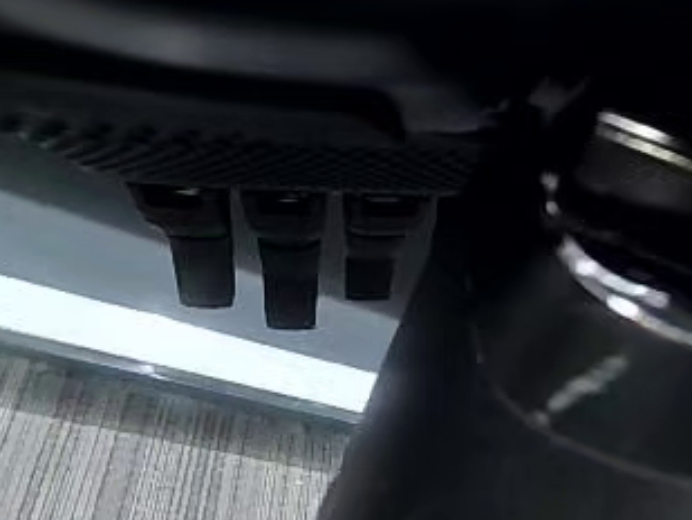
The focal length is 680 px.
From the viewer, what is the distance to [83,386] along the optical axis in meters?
0.586

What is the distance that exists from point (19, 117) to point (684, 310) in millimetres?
61

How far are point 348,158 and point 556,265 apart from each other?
0.027 metres

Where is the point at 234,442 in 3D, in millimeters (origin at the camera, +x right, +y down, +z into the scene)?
(-104, 170, 616)

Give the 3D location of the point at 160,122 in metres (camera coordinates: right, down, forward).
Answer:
(-0.017, -0.013, 0.065)

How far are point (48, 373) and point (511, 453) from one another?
1.933 feet

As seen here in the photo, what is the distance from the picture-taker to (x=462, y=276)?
0.214 feet

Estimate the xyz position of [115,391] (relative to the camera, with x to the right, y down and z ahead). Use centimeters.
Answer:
(-20.3, 11.7, 59.5)

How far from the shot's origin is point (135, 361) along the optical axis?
1.538ft

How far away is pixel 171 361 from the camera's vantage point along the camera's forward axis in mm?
474

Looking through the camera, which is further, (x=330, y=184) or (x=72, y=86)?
(x=330, y=184)

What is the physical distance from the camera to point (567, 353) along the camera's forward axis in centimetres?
5.6

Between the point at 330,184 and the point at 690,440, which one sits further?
the point at 330,184

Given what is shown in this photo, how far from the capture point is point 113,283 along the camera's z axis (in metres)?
0.479

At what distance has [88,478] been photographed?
1.803 feet

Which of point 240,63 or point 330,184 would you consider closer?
point 240,63

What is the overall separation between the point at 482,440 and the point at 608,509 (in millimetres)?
13

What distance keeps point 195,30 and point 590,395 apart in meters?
0.044

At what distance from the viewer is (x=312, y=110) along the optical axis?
0.204 ft

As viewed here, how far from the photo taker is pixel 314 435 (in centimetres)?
65.4

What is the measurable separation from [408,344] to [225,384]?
439 millimetres
